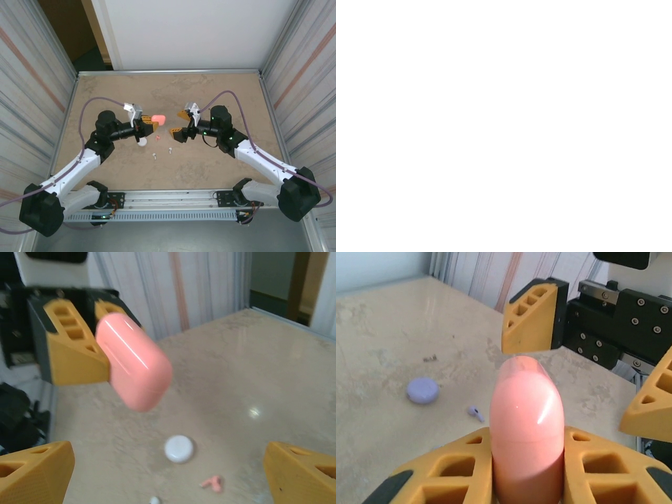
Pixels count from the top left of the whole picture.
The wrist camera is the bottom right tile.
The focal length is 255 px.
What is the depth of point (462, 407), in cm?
43.5
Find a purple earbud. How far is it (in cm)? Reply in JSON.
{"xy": [474, 412], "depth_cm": 42.3}
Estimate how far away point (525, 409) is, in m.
0.066
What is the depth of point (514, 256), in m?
0.764
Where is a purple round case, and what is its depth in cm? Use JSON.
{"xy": [423, 390], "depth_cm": 40.7}
